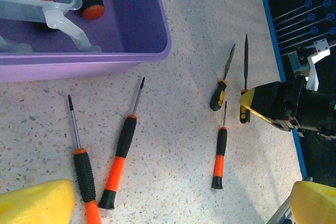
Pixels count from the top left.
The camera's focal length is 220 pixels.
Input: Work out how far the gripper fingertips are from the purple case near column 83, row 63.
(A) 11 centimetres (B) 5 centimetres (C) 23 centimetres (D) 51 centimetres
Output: A
